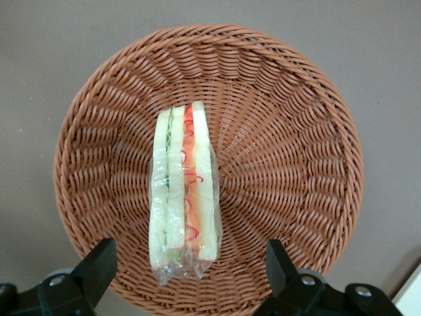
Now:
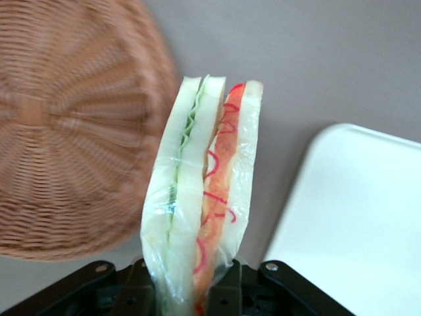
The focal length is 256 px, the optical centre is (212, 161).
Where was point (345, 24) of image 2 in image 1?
out of view
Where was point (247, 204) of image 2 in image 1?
moved
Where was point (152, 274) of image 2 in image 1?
on the gripper
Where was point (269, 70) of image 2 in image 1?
[402, 191]
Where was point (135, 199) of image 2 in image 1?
hidden
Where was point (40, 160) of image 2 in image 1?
hidden
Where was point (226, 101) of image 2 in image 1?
moved
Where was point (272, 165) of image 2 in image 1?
[381, 268]
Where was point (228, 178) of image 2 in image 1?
moved
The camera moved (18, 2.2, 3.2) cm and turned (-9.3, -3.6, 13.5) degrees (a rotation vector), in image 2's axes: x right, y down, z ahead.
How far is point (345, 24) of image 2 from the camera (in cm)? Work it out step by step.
Match in image 1: out of view, so can't triangulate
Depth ≈ 23.1 cm
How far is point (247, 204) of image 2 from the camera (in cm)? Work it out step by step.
Match in image 1: it moved, so can't triangulate
Depth ≈ 11.2 cm
